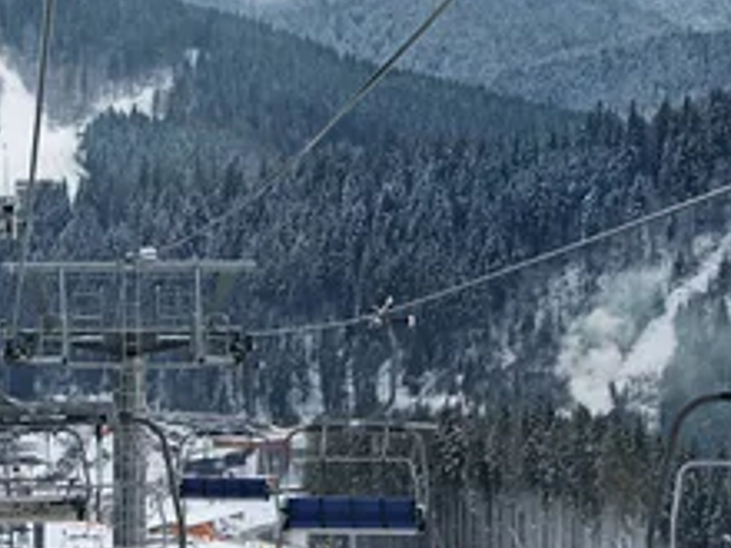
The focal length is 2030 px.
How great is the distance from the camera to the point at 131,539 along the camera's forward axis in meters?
25.3

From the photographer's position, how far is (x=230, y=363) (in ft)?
87.9

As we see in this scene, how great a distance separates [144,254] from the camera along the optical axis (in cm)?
2553

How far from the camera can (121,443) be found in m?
23.5

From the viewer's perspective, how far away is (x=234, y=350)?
27.4m

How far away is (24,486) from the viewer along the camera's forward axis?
24.4 m

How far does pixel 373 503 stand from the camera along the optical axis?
3066cm

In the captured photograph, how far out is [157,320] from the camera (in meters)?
27.6
